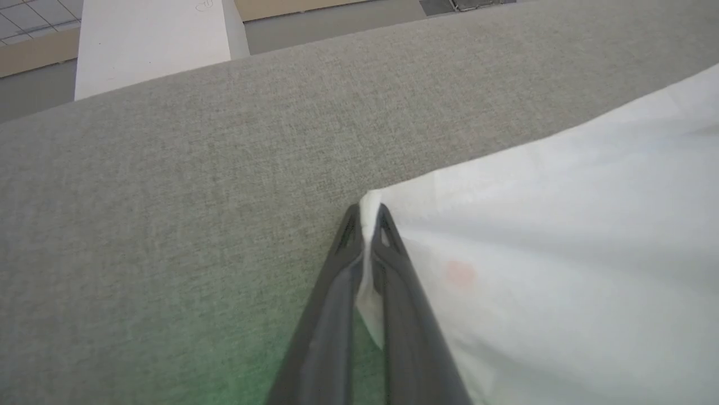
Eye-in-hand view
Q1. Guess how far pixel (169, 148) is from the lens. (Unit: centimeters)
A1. 11.1 cm

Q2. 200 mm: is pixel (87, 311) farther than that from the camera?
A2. no

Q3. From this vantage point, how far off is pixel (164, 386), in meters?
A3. 0.085 m

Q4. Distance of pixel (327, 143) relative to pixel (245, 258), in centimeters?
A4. 5.5 cm

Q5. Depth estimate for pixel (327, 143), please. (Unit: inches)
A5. 4.6 in

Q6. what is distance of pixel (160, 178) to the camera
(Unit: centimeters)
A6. 10.7 cm

